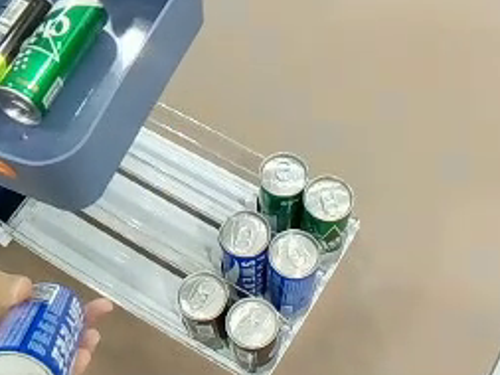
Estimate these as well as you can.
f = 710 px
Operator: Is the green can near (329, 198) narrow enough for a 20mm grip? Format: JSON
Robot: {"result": false}
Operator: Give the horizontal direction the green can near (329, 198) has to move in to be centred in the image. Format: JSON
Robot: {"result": "left"}
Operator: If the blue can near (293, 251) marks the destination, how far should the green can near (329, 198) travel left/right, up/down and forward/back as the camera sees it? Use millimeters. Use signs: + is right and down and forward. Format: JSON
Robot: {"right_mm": -40, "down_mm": 52, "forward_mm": -26}
